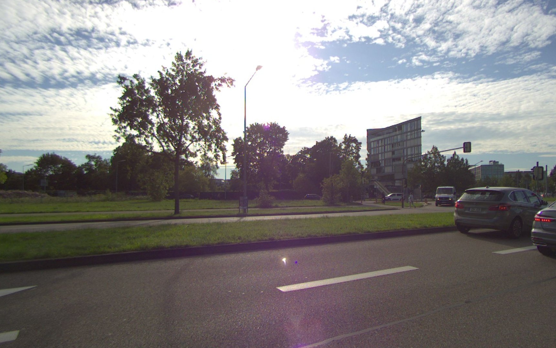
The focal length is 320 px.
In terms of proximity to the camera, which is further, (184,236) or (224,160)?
(224,160)

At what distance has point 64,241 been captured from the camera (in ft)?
22.6

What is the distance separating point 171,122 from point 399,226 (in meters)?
17.4

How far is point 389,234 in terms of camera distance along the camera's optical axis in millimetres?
10006

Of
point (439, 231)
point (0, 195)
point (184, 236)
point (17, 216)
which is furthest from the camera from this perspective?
point (0, 195)

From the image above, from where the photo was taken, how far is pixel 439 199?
3718cm

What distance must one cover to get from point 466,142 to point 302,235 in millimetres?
28483

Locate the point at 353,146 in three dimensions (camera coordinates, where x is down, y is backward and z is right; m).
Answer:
(-6.55, -78.36, 18.49)

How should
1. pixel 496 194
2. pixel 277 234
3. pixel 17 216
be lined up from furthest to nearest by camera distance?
pixel 17 216, pixel 496 194, pixel 277 234

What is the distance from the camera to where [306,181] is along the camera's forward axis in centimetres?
7951

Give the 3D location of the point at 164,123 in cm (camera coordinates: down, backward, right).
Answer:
(-349, -2304, -814)

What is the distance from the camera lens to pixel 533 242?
682 cm

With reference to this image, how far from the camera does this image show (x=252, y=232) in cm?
842

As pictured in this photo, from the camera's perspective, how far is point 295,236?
8.26 m

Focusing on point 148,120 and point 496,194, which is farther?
point 148,120

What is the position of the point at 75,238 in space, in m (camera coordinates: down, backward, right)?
(1.44, -7.47, -4.73)

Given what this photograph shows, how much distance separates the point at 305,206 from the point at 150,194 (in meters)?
37.2

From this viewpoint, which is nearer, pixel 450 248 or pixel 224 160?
pixel 450 248

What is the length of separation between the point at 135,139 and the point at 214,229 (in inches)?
637

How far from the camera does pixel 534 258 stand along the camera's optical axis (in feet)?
21.8

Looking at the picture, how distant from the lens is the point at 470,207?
10.3 m

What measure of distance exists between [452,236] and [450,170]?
257 feet

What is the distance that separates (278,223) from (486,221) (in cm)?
651
